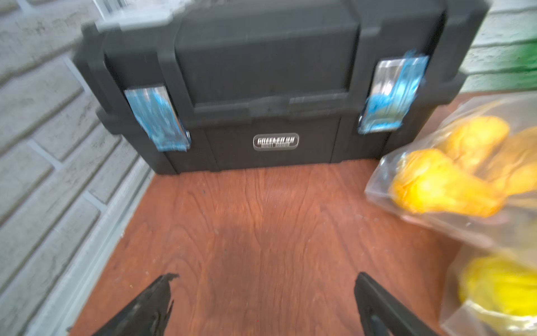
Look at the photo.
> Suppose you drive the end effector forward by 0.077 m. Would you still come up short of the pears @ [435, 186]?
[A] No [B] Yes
B
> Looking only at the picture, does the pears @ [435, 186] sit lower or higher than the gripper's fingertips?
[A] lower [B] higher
B
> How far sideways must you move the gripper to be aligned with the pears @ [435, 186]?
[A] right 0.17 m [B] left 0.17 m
A
